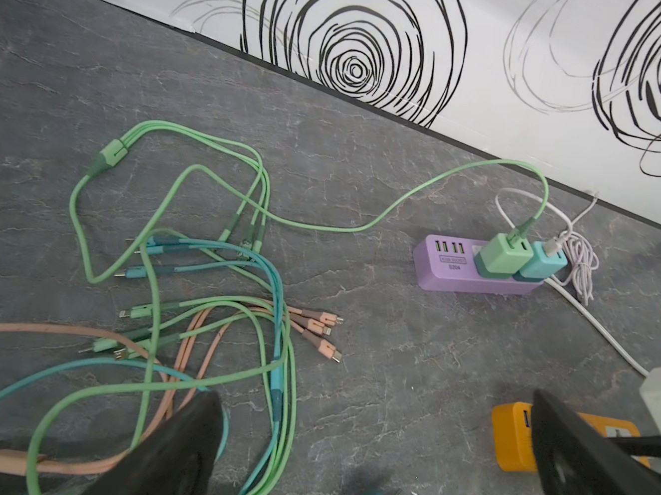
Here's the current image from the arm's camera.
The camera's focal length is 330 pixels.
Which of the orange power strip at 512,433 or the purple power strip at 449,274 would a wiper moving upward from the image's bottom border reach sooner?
the orange power strip
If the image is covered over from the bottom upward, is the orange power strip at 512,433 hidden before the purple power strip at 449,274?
yes
